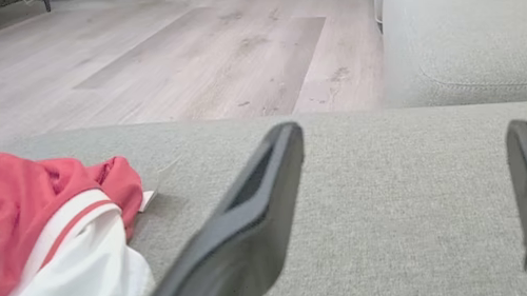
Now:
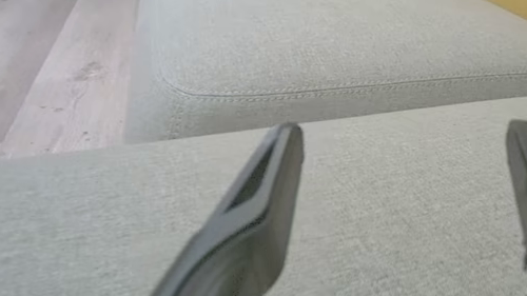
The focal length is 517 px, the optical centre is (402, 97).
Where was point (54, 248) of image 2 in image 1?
[410, 141]
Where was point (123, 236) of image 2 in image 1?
[441, 139]
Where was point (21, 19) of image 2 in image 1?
[288, 34]
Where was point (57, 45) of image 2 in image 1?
[315, 54]
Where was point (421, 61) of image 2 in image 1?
out of view
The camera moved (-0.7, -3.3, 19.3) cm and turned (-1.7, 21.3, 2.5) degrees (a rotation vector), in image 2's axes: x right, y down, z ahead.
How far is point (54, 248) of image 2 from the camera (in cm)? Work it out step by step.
Same point in image 1: (410, 141)
Lens distortion: too large to triangulate
Estimated depth ≈ 19.9 cm
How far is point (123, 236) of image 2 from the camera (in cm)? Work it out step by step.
Same point in image 1: (441, 139)
Lens distortion: small
Corrected for the turn = (441, 139) rotated by (1.7, -21.3, -2.5) degrees = (246, 127)
Parallax in x = 246 − 123 = 123 px
Pixels from centre = 246 − 402 = -156 px
Depth = (focal length × move right − pixels from centre × move ahead) / parallax = (517 × (-0.7) − (-156) × 19.3) / 123 = (-361.9 − (-3010.8)) / 123 = 2648.9 / 123 = 21.5 cm
